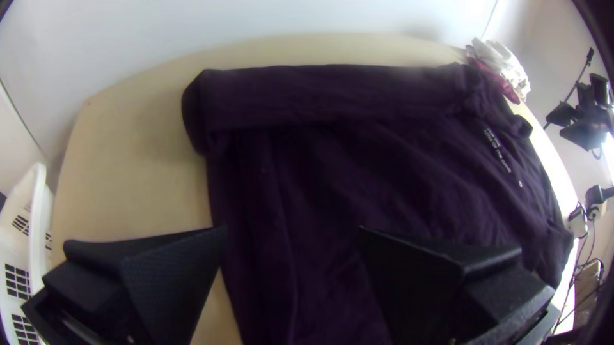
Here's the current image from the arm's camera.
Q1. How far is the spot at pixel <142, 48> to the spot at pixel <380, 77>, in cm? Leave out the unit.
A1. 48.3

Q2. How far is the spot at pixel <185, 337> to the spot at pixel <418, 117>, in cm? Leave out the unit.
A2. 30.5

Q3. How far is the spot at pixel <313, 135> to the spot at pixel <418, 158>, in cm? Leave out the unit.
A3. 11.7

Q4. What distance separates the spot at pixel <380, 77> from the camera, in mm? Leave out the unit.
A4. 277

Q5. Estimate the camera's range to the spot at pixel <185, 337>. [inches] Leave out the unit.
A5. 2.4

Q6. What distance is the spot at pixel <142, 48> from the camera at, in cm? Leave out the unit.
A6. 34.2

